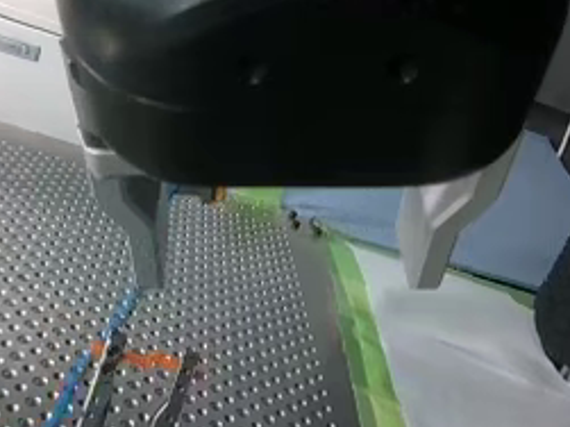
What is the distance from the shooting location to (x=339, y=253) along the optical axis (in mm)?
838

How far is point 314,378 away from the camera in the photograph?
560 millimetres

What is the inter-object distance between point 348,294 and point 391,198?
1.118ft

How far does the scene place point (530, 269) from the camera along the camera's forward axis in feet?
3.34

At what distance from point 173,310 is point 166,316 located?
0.51 inches

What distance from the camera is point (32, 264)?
55.7cm

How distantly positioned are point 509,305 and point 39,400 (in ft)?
2.17

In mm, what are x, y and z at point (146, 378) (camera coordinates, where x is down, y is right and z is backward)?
(116, -98, -479)

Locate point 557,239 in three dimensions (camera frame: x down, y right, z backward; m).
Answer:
(0.041, 0.420, -1.105)

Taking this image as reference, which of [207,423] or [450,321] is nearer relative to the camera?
[207,423]

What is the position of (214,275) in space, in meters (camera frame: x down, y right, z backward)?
(0.060, -0.068, -0.659)

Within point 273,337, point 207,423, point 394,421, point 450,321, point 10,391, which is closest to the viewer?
point 10,391

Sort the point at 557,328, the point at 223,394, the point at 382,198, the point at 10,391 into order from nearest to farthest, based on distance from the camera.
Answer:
1. the point at 10,391
2. the point at 223,394
3. the point at 557,328
4. the point at 382,198

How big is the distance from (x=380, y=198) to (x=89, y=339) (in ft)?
2.03

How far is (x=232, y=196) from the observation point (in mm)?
869

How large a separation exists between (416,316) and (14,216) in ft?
1.41

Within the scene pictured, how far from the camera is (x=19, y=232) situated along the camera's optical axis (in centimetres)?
59.5

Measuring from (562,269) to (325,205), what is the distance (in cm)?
30.9

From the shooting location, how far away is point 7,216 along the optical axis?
615 millimetres

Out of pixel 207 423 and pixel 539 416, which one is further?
pixel 539 416

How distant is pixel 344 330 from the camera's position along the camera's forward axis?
25.76 inches

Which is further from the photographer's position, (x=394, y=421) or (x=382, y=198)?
(x=382, y=198)

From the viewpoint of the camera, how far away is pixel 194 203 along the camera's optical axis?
798 millimetres
